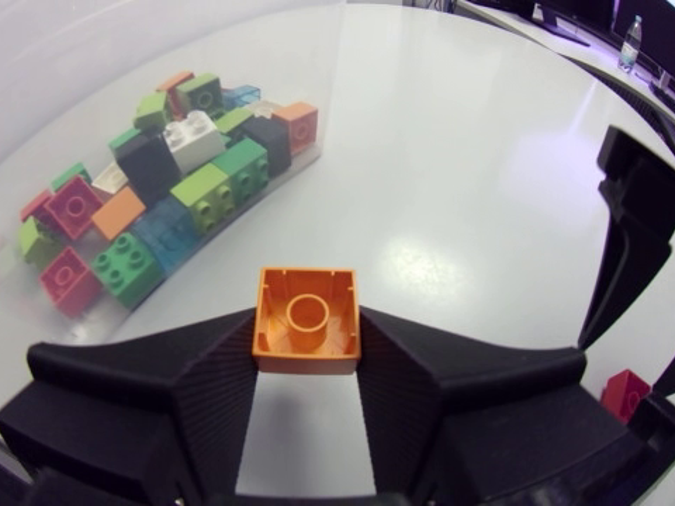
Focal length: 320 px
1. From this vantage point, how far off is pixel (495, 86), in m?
0.353 m.
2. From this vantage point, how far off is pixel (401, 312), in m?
0.166 m.
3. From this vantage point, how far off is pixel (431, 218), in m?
0.206 m.
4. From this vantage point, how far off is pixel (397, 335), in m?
0.072 m.
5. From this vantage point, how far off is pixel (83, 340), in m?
0.132 m.
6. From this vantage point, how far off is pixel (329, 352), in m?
0.107 m.
